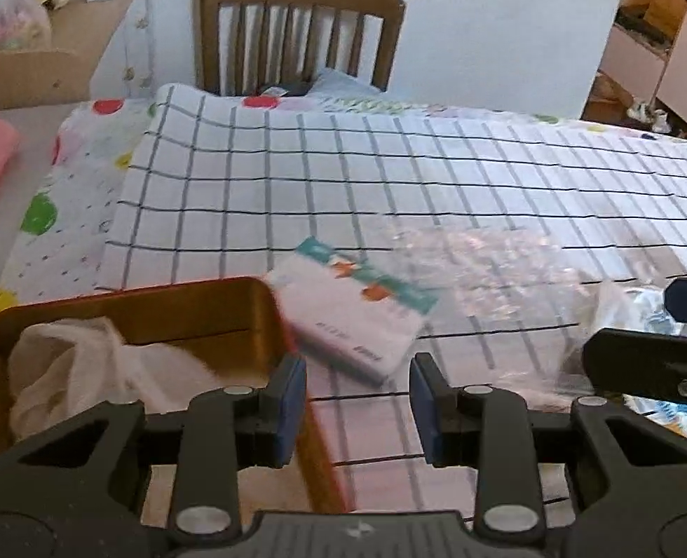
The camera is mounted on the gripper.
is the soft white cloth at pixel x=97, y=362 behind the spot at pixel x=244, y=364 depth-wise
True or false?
False.
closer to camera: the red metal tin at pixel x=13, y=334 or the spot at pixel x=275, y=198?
The red metal tin at pixel x=13, y=334.
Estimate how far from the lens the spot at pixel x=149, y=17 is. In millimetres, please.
Around 1043 millimetres.
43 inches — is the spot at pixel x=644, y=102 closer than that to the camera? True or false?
False.
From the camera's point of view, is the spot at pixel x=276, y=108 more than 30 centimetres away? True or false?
True.
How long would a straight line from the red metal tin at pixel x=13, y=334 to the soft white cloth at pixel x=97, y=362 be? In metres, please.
Around 0.071 metres.
